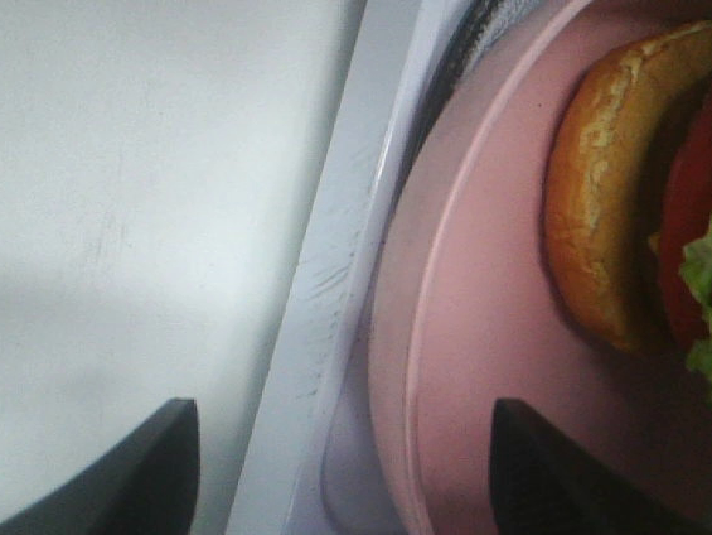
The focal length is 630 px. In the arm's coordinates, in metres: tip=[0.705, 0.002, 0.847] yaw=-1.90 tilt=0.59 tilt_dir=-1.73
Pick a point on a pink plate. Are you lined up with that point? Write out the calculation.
Pink plate: pixel (471, 328)
Going straight down, the gripper lands at: (175, 309)
Gap right in the picture: about 0.078 m
Gap up in the picture: about -0.006 m
Picture right, in the arm's axes = (cos(yaw), sin(yaw)) = (cos(-1.90), sin(-1.90)) = (-0.323, -0.946)
Picture up, in the arm's axes = (-sin(yaw), cos(yaw)) = (0.946, -0.323)
Move = gap right * picture right + gap up * picture up = 0.078 * (-0.323, -0.946) + (-0.006) * (0.946, -0.323) = (-0.031, -0.072) m
New position = tip + move = (0.705, 0.002) + (-0.031, -0.072) = (0.674, -0.070) m
Distance to move = sqrt((-0.031)^2 + (-0.072)^2) = 0.078 m
Lined up (within 0.02 m)? 0.078 >= 0.02, so no
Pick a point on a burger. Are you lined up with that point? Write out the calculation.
Burger: pixel (648, 192)
Going straight down, the gripper lands at: (175, 309)
Gap right in the picture: about 0.128 m
Gap up in the picture: about 0.036 m
Picture right, in the arm's axes = (cos(yaw), sin(yaw)) = (cos(-1.90), sin(-1.90)) = (-0.323, -0.946)
Picture up, in the arm's axes = (-sin(yaw), cos(yaw)) = (0.946, -0.323)
Move = gap right * picture right + gap up * picture up = 0.128 * (-0.323, -0.946) + 0.036 * (0.946, -0.323) = (-0.007, -0.133) m
New position = tip + move = (0.705, 0.002) + (-0.007, -0.133) = (0.698, -0.131) m
Distance to move = sqrt((-0.007)^2 + (-0.133)^2) = 0.133 m
Lined up (within 0.02 m)? 0.133 >= 0.02, so no
